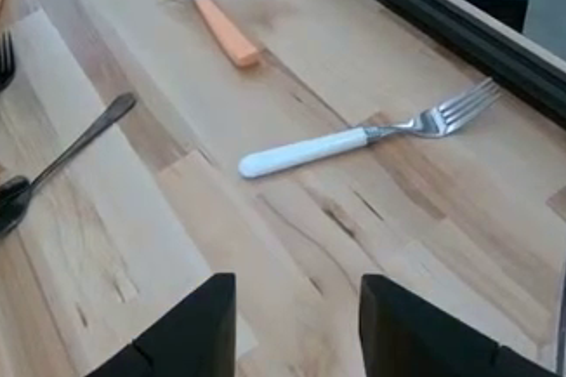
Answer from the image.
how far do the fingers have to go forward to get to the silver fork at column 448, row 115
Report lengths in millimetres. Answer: 270 mm
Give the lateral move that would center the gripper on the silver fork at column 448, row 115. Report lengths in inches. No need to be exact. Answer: Right 5 in
